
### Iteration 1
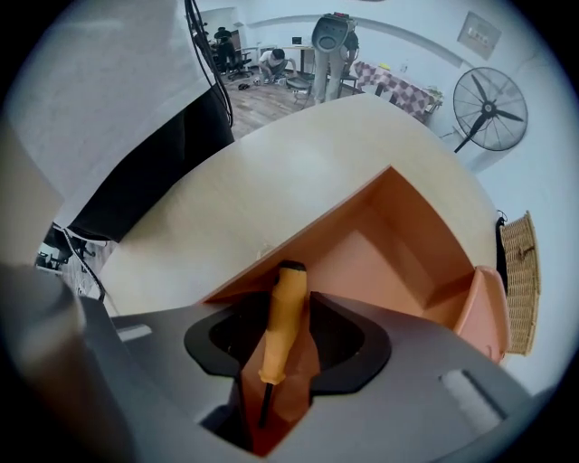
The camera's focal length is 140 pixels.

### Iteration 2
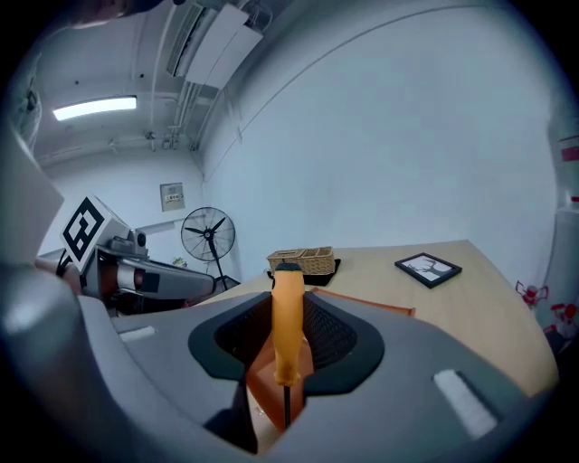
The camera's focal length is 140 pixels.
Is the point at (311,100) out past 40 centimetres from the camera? yep
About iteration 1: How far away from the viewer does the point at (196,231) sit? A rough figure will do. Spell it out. thirteen centimetres
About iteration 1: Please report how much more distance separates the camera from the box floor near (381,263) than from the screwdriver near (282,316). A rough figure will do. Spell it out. two centimetres
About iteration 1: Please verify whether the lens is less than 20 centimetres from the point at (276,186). yep
